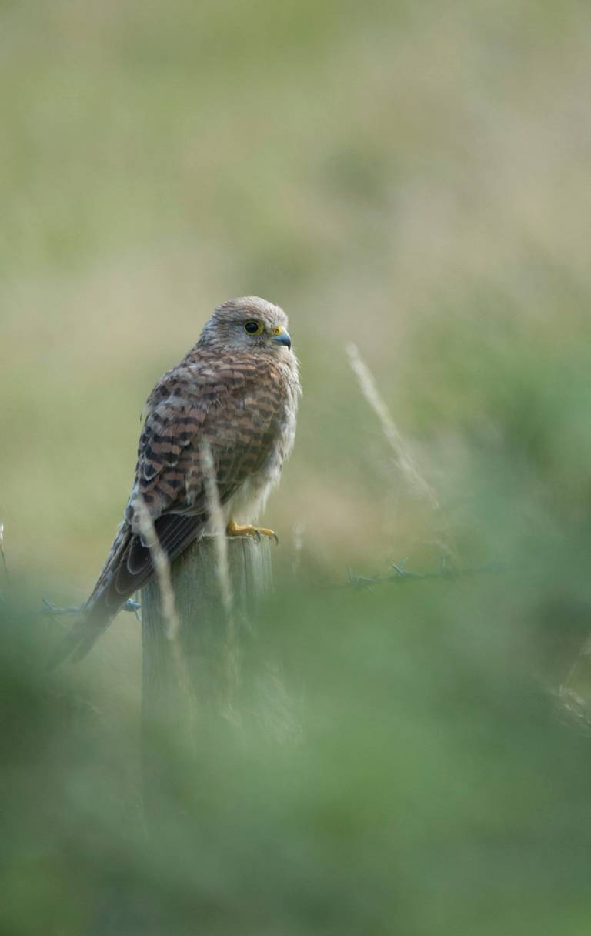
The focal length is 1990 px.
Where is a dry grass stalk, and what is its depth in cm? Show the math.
Pixel: (221, 571)
Edge pixels: (205, 442), (234, 719)
Apparent span = √((234 − 205)² + (719 − 442)²) = 279 px
True span ≈ 21.7 cm
Distance from the camera = focal length × true span / apparent span = 1990 × 21.7 / 279 = 154.8 cm
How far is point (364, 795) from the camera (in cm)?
106.5
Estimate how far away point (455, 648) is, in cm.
112.1
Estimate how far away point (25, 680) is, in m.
1.094
